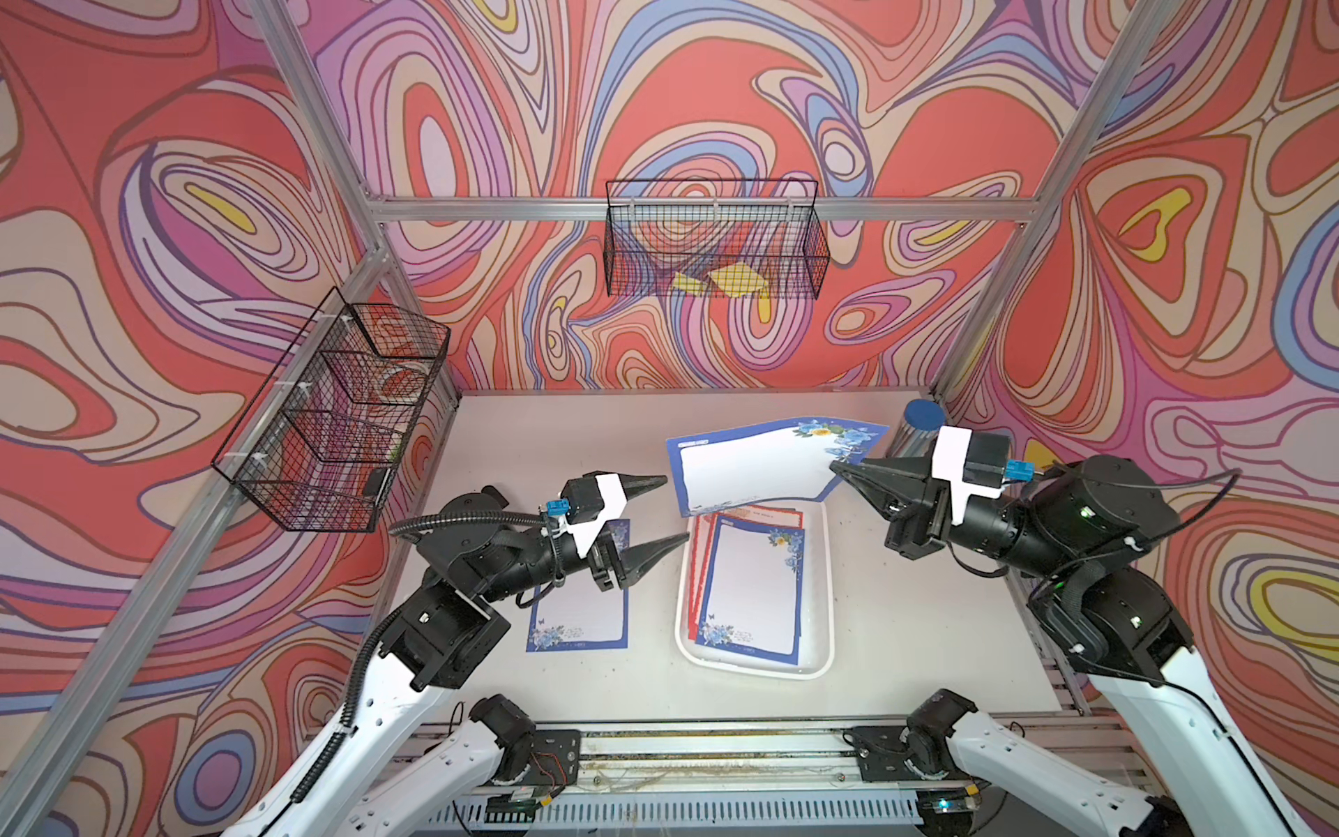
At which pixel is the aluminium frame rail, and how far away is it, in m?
(380, 208), 0.890 m
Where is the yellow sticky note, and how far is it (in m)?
(736, 279), 0.926 m
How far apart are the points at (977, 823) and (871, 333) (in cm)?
89.5
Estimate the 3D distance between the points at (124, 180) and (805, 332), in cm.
106.8
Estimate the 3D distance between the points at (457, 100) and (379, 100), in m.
0.118
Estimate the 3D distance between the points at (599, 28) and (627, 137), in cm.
14.7
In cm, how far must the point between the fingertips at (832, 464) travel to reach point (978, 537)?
13.2
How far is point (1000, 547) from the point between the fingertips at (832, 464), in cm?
15.6
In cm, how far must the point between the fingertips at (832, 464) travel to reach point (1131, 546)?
21.6
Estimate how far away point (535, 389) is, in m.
1.257
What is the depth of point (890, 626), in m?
0.879
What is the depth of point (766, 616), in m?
0.879
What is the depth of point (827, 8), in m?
0.729
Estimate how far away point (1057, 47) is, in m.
0.755
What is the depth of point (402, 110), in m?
0.806
